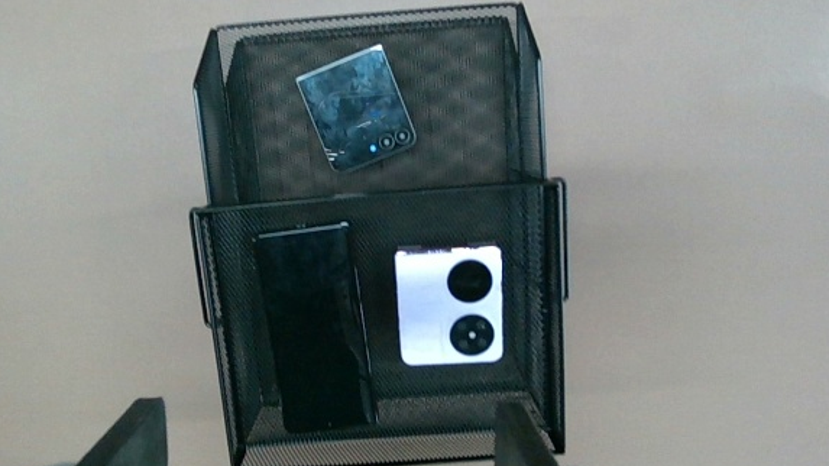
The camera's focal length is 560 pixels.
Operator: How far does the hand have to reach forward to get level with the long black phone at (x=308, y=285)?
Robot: 9.4 inches.
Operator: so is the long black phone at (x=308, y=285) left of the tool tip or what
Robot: Yes.
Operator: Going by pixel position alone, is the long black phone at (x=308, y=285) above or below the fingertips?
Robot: Above.
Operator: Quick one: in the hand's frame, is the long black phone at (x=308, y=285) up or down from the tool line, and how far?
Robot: 0.9 inches down.
